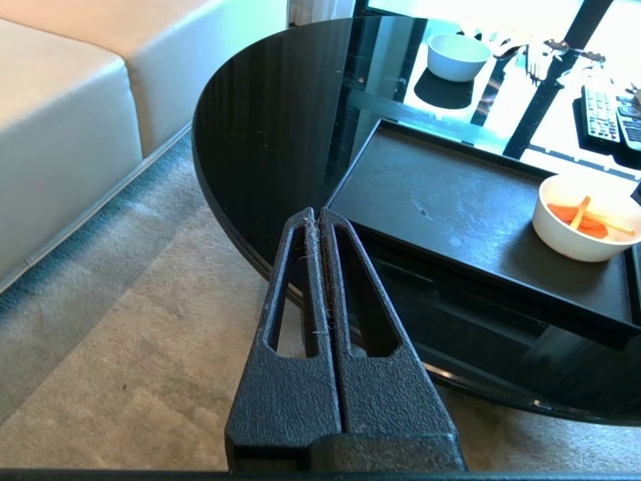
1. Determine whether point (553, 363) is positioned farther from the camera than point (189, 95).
No.
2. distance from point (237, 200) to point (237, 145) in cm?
11.7 centimetres.
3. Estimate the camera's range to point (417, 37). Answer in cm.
98.8 centimetres.
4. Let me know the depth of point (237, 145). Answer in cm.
61.8 centimetres.
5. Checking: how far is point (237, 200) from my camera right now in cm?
53.9 centimetres.
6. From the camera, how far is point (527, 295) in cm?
48.8 centimetres.
